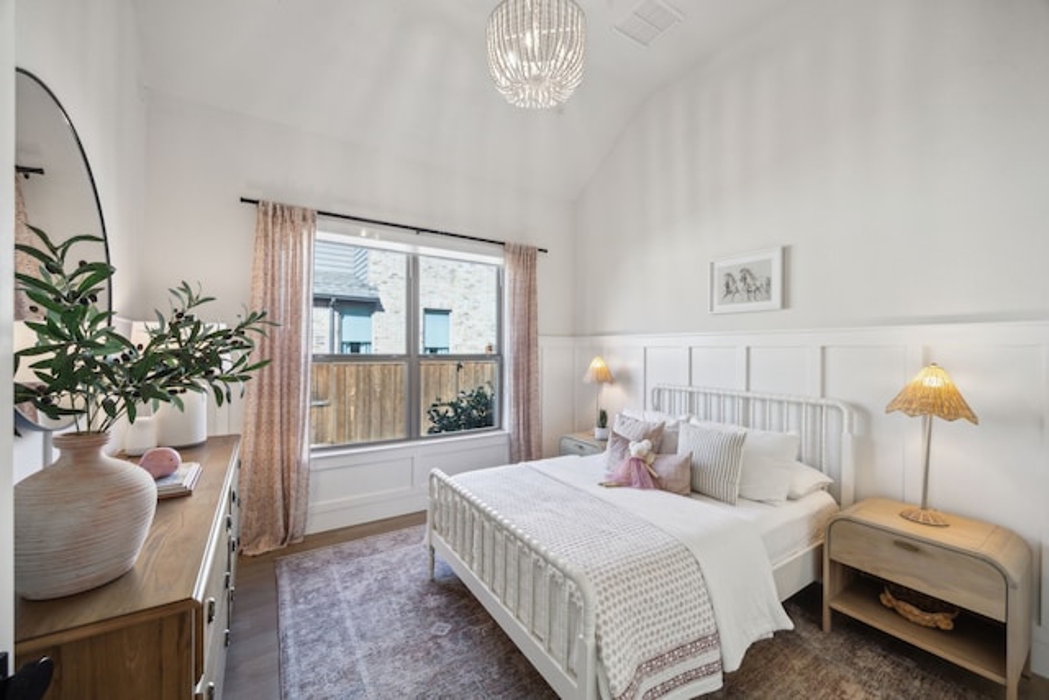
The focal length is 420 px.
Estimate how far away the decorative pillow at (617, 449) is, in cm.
273.2
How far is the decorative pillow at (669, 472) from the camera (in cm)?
241.4
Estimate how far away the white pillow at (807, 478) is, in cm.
242.2
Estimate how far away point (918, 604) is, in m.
2.006
